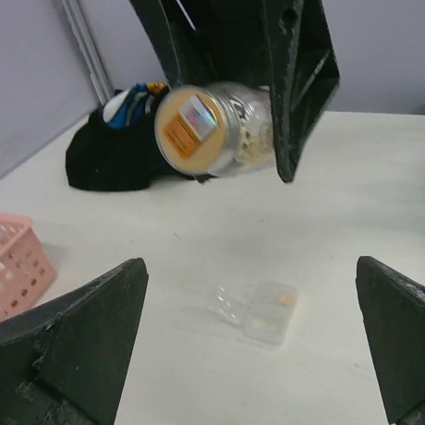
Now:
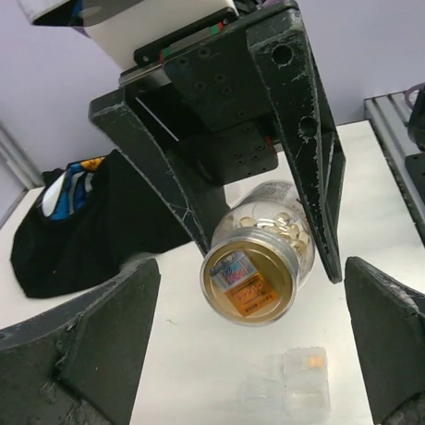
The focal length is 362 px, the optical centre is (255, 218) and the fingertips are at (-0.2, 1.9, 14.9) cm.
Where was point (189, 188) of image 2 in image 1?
[184, 63]
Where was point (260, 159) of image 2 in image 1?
[263, 68]
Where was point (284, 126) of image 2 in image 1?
[268, 13]
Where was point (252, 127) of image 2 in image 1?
[257, 27]
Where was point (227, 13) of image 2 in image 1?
out of view
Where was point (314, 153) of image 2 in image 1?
[289, 46]
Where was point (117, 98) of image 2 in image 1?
out of view
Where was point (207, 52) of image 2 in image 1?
out of view
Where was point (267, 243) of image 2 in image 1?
[221, 108]
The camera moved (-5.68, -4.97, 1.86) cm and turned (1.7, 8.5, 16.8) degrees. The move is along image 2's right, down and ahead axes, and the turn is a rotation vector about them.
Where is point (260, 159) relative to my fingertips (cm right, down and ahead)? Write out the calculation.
Match in image 1: (263, 68)
Lens distortion: small
With the camera's turn undone = (263, 68) rotated by (-1.7, -8.5, -16.8) degrees = (167, 90)
Parallax in x = 167 - 260 = -93 px
Pixels from centre = 167 - 255 = -88 px
Depth = (focal length · move right - pixels from centre · move ahead) / parallax = (362 · (-5.68) - (-88) · 1.86) / (-93) = (-2056.16 - (-163.68)) / (-93) = -1892.48 / (-93) = 20.3 cm
Right of the camera = (x - centre x) · depth / focal length = (260 - 255) · 20.3 / 362 = 0.3 cm
Down from the camera = (y - centre y) · depth / focal length = (159 - 218) · 20.3 / 362 = -3.3 cm
Offset = (right, down, depth) - fingertips = (0.3, -3.3, 20.3) - (-0.2, 1.9, 14.9) = (0.5, -5.2, 5.4) cm
Between the fingers? no
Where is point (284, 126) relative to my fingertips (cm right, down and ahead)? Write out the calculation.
Match in image 1: (268, 13)
Lens distortion: small
With the camera's turn undone = (268, 13) rotated by (-1.7, -8.5, -16.8) degrees = (156, 36)
Parallax in x = 156 - 284 = -128 px
Pixels from centre = 156 - 255 = -99 px
Depth = (focal length · move right - pixels from centre · move ahead) / parallax = (362 · (-5.68) - (-99) · 1.86) / (-128) = (-2056.16 - (-184.14)) / (-128) = -1872.02 / (-128) = 14.6 cm
Right of the camera = (x - centre x) · depth / focal length = (284 - 255) · 14.6 / 362 = 1.2 cm
Down from the camera = (y - centre y) · depth / focal length = (126 - 218) · 14.6 / 362 = -3.7 cm
Offset = (right, down, depth) - fingertips = (1.2, -3.7, 14.6) - (-0.2, 1.9, 14.9) = (1.4, -5.6, -0.3) cm
Between the fingers? no
